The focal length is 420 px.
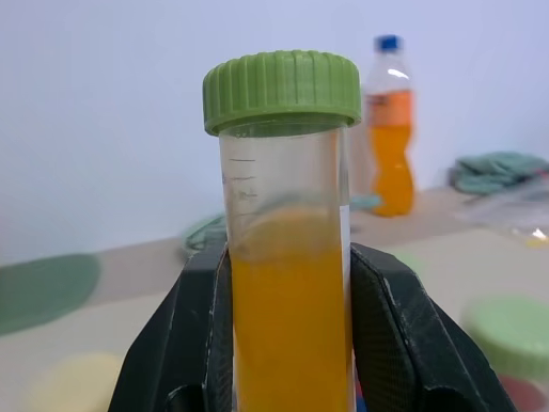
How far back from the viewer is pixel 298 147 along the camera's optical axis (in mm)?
84

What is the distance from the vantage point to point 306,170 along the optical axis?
0.279ft

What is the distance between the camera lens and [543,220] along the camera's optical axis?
534 millimetres

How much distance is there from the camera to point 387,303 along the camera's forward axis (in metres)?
0.07

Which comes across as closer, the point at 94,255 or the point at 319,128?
the point at 319,128

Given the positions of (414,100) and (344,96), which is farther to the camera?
(414,100)

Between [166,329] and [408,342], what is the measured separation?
0.04 meters

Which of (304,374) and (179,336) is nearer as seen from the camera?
(179,336)

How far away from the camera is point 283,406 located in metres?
0.09

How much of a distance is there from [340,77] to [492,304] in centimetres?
11.5

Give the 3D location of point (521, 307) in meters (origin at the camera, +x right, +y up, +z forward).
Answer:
(0.088, -0.036, 0.153)

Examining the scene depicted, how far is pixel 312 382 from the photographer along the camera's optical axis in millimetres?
90

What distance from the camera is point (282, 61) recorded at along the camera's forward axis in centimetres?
7.9

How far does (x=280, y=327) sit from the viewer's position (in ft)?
0.29

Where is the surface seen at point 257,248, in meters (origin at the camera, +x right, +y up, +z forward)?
(-0.004, -0.009, 0.088)

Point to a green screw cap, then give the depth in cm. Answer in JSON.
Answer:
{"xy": [282, 91], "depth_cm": 7.9}

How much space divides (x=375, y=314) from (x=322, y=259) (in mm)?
16
